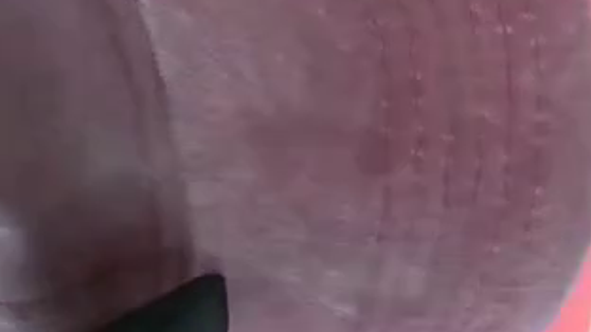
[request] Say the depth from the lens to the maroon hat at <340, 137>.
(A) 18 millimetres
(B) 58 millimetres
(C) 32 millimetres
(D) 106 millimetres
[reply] (D) 106 millimetres
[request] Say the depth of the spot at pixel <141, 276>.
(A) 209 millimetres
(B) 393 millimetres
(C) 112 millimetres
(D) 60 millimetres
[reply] (C) 112 millimetres
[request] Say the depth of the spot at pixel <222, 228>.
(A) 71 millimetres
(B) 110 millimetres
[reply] (B) 110 millimetres
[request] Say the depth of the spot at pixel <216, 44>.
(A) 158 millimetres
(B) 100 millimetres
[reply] (B) 100 millimetres
